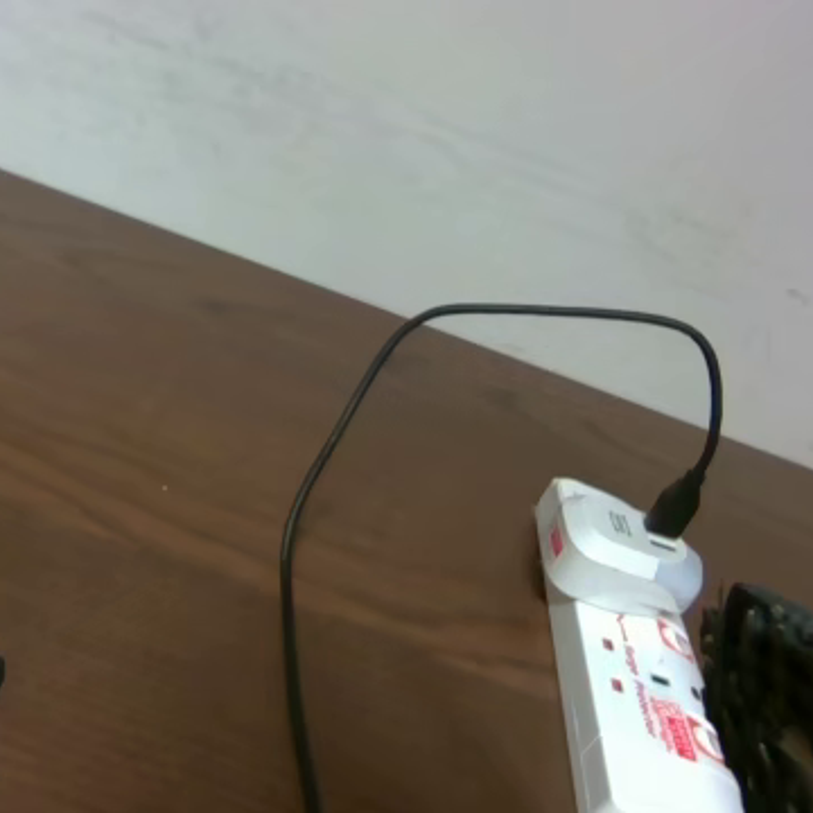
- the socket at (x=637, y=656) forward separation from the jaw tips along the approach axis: 17.2 cm.
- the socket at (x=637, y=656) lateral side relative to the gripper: Right.
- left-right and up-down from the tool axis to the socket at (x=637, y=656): Right 13.5 cm / down 16.1 cm.
